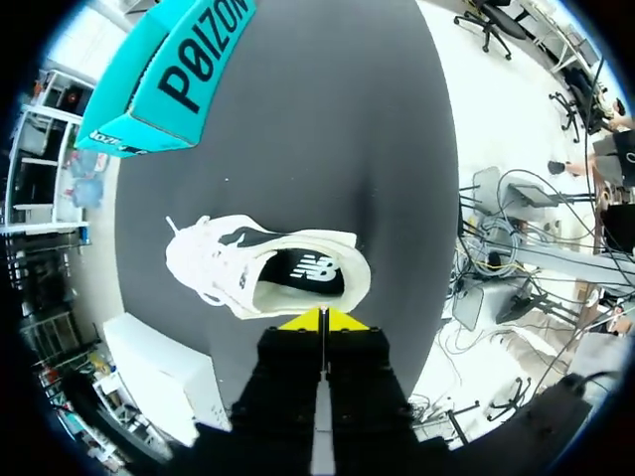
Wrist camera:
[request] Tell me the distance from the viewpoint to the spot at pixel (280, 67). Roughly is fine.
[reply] around 263 mm
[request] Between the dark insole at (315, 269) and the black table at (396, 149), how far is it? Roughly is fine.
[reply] around 201 mm
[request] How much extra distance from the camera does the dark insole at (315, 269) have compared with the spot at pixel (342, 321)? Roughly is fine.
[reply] around 141 mm
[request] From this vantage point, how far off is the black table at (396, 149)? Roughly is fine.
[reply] around 264 mm
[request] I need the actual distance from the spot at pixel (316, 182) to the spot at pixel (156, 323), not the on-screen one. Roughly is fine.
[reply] around 445 mm
